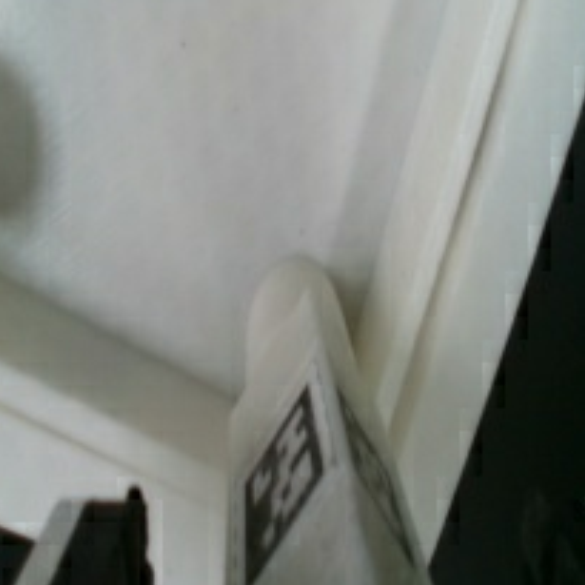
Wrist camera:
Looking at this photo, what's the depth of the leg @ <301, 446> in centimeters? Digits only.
9.7
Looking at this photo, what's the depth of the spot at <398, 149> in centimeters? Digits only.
14.6
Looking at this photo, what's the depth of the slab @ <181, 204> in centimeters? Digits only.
14.1
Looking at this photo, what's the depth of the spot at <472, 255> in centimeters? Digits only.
12.4
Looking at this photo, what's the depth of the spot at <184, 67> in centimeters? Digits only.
13.4
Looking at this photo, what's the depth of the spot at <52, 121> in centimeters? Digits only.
13.2
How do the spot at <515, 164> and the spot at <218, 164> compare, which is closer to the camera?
spot at <515, 164>
